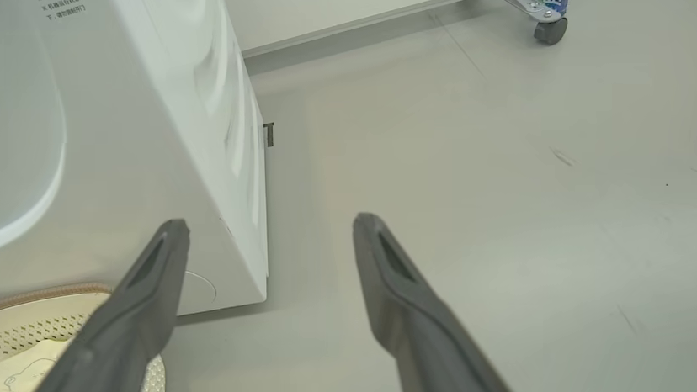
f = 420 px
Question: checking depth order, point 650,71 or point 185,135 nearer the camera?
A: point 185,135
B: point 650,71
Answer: A: point 185,135

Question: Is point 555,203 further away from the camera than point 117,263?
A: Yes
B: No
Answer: A: Yes

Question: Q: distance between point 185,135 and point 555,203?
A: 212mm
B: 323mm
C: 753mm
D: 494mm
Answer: D: 494mm

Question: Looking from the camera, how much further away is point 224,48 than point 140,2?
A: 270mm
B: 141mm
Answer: A: 270mm

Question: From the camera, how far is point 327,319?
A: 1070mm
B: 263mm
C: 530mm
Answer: C: 530mm

